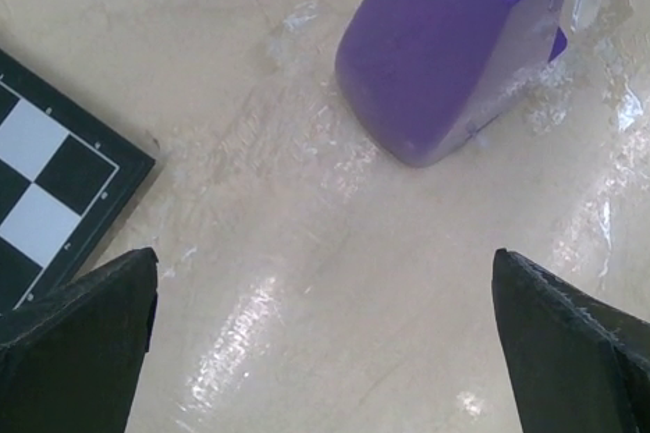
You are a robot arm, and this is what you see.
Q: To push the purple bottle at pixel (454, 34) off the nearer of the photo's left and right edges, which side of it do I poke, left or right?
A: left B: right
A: A: left
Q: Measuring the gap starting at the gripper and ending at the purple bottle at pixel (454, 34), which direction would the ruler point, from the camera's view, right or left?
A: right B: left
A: A: right
